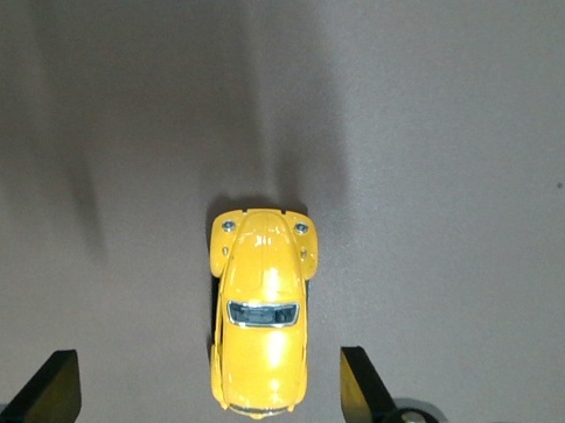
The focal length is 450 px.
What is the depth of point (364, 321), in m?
0.218
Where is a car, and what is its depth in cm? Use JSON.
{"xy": [259, 310], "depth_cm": 18.5}
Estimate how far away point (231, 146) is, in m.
0.197
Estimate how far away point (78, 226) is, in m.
0.207
